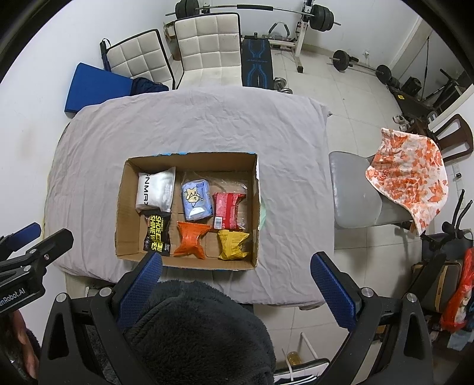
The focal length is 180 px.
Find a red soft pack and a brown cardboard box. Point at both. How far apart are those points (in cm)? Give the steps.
Red soft pack: at (226, 201), depth ≈ 46.2 cm
Brown cardboard box: at (236, 169), depth ≈ 49.7 cm
Difference across the image ≈ 9.1 cm
Depth difference = 49.7 − 46.2 = 3.5 cm
Straight-line distance = √(difference across the image² + depth difference²) = √(9.1² + 3.5²) = 9.7 cm
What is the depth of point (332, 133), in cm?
136.3
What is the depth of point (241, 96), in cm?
56.9
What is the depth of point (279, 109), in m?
0.56
